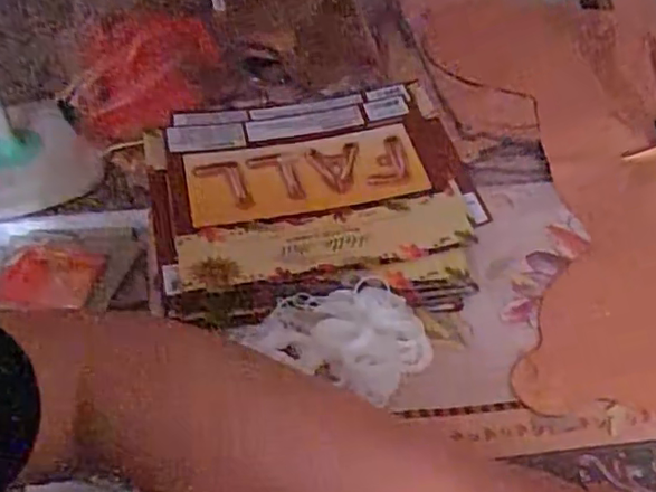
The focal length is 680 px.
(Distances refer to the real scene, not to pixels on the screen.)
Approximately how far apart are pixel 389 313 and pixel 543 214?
0.536 ft

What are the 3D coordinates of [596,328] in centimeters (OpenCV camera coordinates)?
(17.6, 5.4, 44.5)

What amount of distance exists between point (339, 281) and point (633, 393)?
19.2 centimetres

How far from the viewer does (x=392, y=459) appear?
1.222 feet

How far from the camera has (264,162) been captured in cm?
49.5

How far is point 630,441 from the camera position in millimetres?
395

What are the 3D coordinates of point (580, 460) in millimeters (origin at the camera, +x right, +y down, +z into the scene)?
(143, 121, 383)

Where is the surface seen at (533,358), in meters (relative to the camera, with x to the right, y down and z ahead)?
(0.130, 0.071, 0.429)

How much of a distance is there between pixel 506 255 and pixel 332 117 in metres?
0.17

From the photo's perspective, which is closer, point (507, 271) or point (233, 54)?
point (507, 271)

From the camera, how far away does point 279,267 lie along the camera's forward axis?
44.1cm

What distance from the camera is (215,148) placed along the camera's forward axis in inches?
19.90

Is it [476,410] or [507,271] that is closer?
[476,410]

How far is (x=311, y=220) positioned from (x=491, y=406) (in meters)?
0.17

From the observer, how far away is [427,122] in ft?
1.71

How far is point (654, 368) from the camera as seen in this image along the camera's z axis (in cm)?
42.6

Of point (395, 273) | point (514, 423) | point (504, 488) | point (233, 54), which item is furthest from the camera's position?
point (233, 54)

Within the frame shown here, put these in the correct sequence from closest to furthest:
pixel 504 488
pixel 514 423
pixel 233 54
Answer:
pixel 504 488 → pixel 514 423 → pixel 233 54

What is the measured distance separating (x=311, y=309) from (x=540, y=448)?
157mm

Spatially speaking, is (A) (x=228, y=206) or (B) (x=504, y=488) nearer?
(B) (x=504, y=488)

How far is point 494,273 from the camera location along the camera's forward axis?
47.5 centimetres

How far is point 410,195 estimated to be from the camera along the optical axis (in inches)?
18.85

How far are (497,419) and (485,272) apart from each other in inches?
4.47
